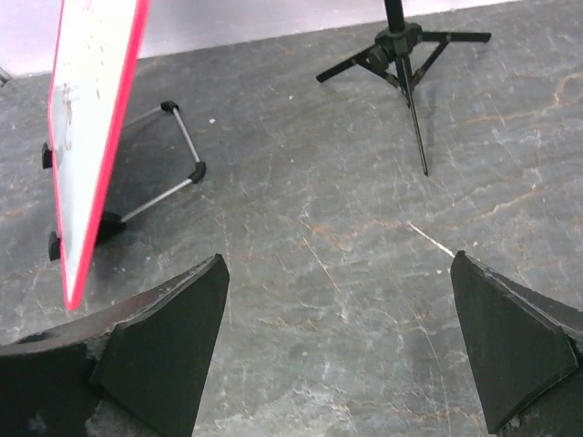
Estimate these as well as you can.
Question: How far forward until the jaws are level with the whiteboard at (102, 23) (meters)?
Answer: Around 0.194 m forward.

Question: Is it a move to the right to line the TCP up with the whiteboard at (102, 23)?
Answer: No.

